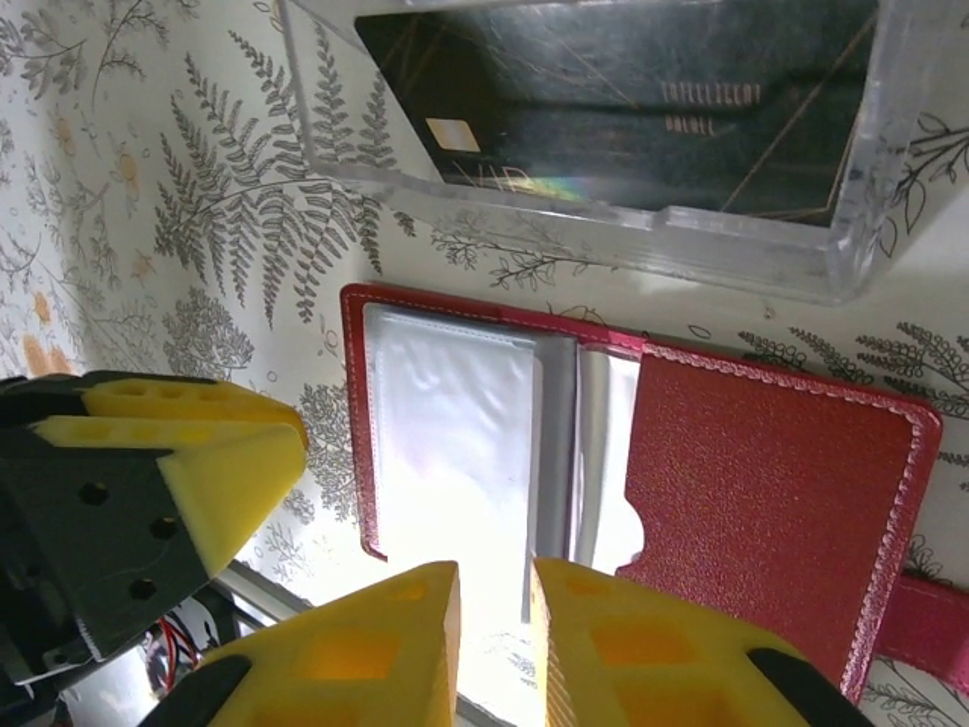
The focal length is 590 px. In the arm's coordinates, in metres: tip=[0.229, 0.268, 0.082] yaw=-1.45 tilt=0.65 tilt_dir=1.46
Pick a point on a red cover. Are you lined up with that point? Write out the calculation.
Red cover: pixel (775, 488)
Spot straight below the gripper: (649, 447)
Error right in the image: about 0.029 m
Error up in the image: about -0.002 m
Image right, in the arm's axes = (cos(yaw), sin(yaw)) = (cos(-1.45), sin(-1.45)) = (0.121, -0.993)
Image up, in the arm's axes = (-sin(yaw), cos(yaw)) = (0.993, 0.121)
Move = error right * image right + error up * image up = 0.029 * (0.121, -0.993) + (-0.002) * (0.993, 0.121) = (0.002, -0.029) m
Target = tip + move = (0.229, 0.268) + (0.002, -0.029) = (0.231, 0.239) m
Distance to move = sqrt(0.002^2 + (-0.029)^2) = 0.029 m
Lined up (within 0.02 m)? 0.029 >= 0.02, so no
